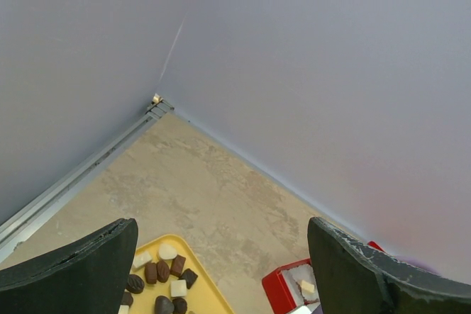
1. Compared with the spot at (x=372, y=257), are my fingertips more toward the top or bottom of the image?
top
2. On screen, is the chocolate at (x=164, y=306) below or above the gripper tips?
below
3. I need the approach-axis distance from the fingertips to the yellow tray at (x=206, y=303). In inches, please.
4.3 inches
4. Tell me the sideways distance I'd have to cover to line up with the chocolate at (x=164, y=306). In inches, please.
left 4.1 inches
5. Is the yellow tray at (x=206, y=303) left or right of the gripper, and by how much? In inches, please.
left 1.8 inches
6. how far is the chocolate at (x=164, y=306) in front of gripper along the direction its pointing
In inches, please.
3.3 inches
